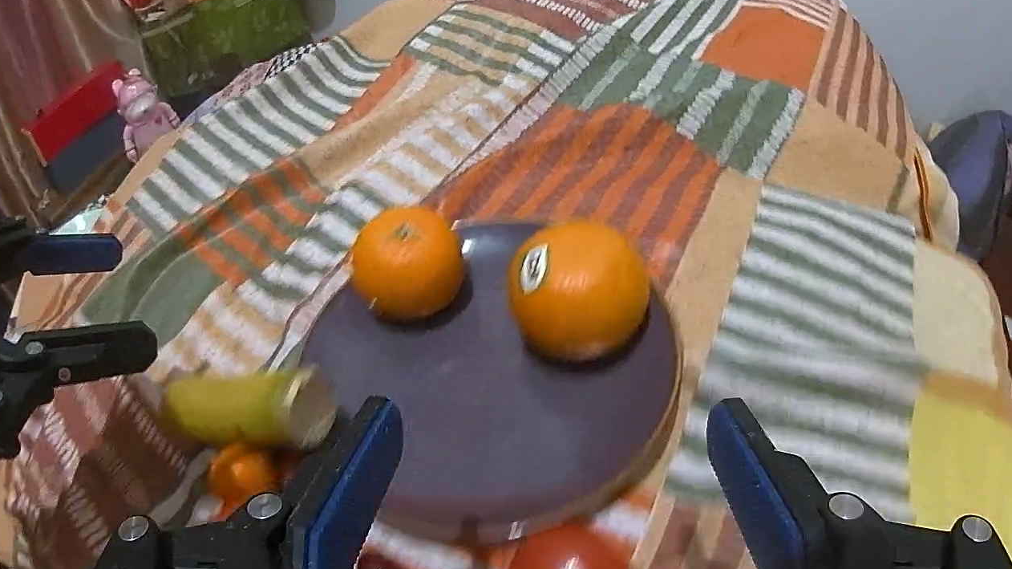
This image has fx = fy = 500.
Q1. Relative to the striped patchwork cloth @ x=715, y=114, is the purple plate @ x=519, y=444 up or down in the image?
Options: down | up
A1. down

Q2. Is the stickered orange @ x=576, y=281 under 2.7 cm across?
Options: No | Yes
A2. No

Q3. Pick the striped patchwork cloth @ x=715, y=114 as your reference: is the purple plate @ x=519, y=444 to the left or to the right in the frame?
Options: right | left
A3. left

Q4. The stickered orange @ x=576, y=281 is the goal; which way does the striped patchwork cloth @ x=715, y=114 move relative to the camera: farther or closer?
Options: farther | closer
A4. closer

